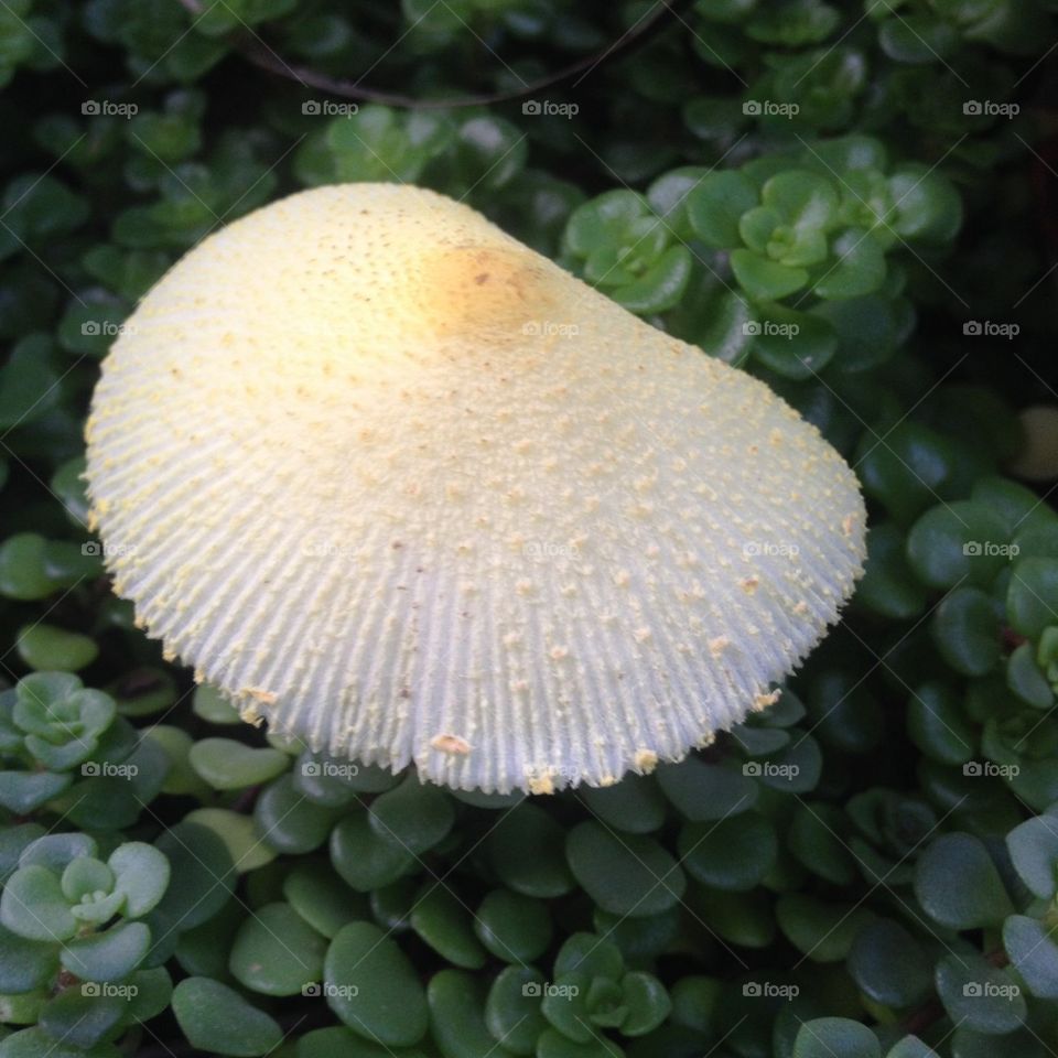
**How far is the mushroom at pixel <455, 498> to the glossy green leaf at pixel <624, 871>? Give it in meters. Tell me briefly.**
About 0.040 m apart.

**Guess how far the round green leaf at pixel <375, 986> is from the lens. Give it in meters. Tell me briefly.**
0.145 m, roughly.

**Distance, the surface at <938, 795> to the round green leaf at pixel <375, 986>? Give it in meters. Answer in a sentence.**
It comes to 0.055 m.

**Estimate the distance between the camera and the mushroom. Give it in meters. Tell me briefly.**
0.133 m from the camera.

